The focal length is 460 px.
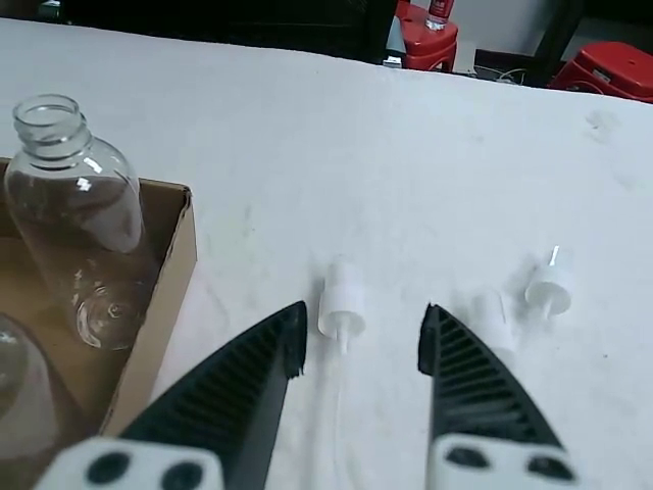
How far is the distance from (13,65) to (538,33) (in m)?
2.35

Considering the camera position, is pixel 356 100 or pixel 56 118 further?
pixel 356 100

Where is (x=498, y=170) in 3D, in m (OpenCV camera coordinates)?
(0.133, -0.061, 0.376)

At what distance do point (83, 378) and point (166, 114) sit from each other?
0.21 meters

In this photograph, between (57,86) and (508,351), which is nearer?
(508,351)

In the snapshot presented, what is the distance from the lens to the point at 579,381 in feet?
0.84

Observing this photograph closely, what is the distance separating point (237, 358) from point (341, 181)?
24.0 centimetres

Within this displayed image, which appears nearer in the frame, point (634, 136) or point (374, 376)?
point (374, 376)

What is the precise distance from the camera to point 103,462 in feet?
0.23

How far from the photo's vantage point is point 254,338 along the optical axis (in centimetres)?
11.6

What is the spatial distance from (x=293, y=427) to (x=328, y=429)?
0.02m

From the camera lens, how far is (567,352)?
268 millimetres

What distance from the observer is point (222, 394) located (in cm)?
9.3

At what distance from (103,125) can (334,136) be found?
17.0cm

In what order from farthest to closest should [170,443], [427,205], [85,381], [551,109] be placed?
[551,109]
[427,205]
[85,381]
[170,443]

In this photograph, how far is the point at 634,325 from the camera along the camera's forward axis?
28.7cm

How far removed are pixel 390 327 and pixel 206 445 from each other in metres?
0.19

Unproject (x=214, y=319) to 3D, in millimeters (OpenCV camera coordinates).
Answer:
(-63, 39, 241)

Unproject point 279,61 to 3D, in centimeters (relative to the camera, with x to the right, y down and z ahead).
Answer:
(-5.3, -17.2, 43.3)

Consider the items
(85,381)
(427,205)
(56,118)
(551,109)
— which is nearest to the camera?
(56,118)

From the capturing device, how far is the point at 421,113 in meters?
0.41

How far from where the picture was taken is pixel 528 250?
1.046ft

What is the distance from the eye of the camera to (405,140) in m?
0.38
